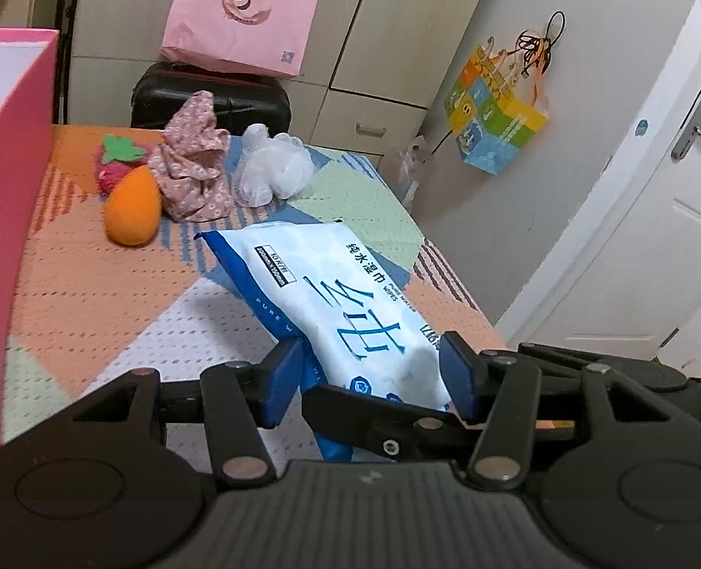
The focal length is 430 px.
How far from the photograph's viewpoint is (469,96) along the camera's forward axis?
93.2cm

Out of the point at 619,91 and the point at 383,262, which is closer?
the point at 383,262

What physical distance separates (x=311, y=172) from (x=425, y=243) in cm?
12.9

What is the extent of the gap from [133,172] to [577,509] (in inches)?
11.60

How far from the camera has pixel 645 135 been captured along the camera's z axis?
25.86 inches

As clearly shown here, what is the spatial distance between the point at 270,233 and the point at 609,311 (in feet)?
3.825

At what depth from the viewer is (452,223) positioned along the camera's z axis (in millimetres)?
1171

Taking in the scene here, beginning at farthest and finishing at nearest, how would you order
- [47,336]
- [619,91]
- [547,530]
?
[619,91] → [47,336] → [547,530]

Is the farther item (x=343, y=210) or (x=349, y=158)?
(x=349, y=158)

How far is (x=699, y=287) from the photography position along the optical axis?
1112 mm

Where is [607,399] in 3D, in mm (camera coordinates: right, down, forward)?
(55, 26, 78)

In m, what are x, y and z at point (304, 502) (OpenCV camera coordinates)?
(-0.007, 0.031, 0.055)

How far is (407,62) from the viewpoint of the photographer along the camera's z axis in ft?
3.633

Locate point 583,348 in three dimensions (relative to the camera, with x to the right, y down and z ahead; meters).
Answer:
(0.710, 0.213, 1.177)

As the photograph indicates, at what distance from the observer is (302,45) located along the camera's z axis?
835 mm

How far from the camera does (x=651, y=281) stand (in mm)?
1003

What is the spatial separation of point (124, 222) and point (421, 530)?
261 mm

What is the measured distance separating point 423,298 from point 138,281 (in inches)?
8.32

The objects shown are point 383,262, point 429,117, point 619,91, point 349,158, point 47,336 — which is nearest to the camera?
point 47,336

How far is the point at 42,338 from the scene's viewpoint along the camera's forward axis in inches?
7.63

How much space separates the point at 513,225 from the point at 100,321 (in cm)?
91.1

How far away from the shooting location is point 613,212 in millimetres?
787

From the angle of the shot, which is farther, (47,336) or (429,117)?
(429,117)
